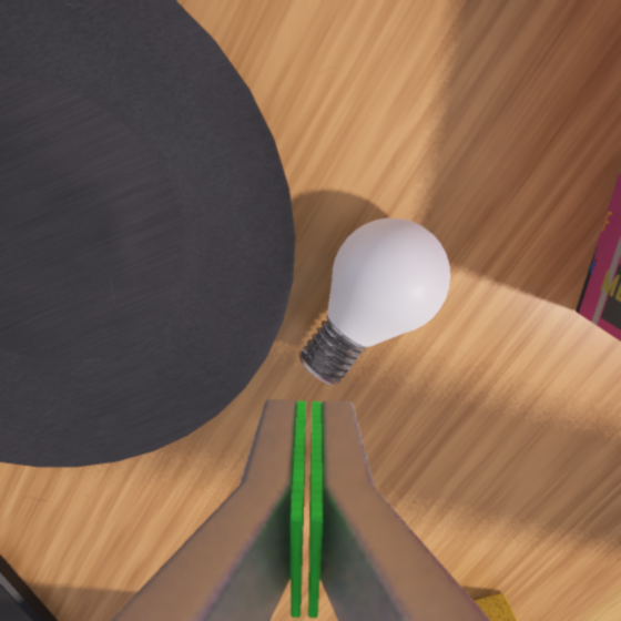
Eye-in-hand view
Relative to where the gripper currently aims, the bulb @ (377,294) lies 0.018 m right and 0.012 m up.
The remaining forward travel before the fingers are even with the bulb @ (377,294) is 0.046 m.
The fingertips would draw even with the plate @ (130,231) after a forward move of 0.070 m.
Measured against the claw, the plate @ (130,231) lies left.
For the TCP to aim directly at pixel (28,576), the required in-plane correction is 0.123 m left and 0.129 m down.
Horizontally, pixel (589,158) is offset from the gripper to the right.
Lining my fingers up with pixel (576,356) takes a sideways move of 0.102 m right.
